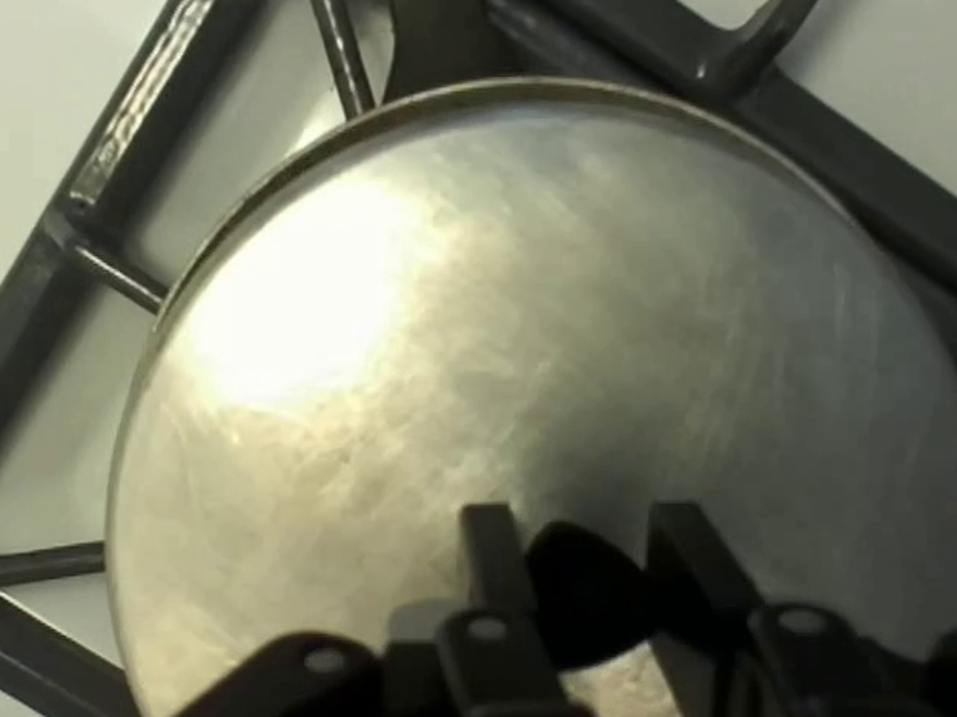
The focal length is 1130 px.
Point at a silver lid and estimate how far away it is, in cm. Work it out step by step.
Location: (538, 307)
Endpoints: (124, 420), (941, 343)
Apparent size = √((941 - 124)² + (420 - 343)²) = 821 px
Actual size ≈ 14.0 cm
Depth = focal length × actual size / apparent size = 1130 × 14.0 / 821 = 19.3 cm
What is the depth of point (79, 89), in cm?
29.0
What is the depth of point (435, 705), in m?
0.12
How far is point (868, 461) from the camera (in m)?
0.19
